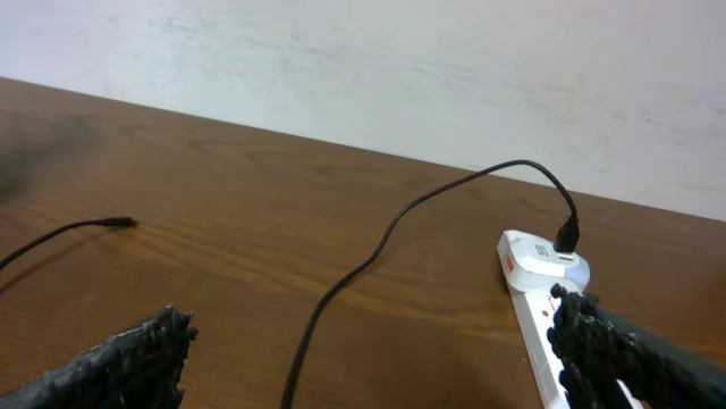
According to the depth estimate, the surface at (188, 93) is 624mm from the camera.
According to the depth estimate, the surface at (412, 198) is 503mm from the camera.
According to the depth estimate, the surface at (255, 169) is 510mm from the camera.
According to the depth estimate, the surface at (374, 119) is 598mm from the camera.
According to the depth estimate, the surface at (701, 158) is 550mm from the camera.
